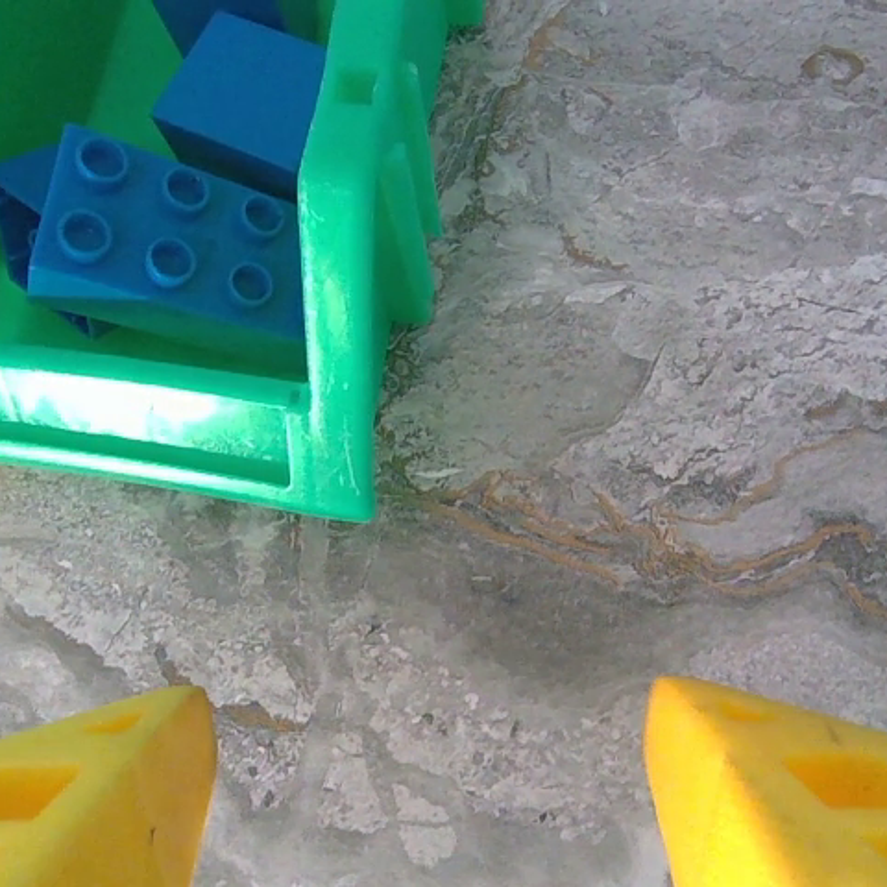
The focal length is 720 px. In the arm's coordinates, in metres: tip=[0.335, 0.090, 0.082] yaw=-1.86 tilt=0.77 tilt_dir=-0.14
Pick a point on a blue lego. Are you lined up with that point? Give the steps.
Blue lego: at (154, 244)
Where the gripper would land, going straight down: (474, 701)
Gap right in the picture ≈ -0.055 m
Gap up in the picture ≈ 0.085 m
Picture right, in the arm's axes = (cos(yaw), sin(yaw)) = (cos(-1.86), sin(-1.86)) = (-0.285, -0.958)
Picture up, in the arm's axes = (-sin(yaw), cos(yaw)) = (0.958, -0.285)
Move = gap right * picture right + gap up * picture up = -0.055 * (-0.285, -0.958) + 0.085 * (0.958, -0.285) = (0.097, 0.028) m
Goal = tip + move = (0.335, 0.090) + (0.097, 0.028) = (0.432, 0.118) m
Length of the move = sqrt(0.097^2 + 0.028^2) = 0.101 m
Lined up (within 0.02 m)? 0.101 >= 0.02, so no
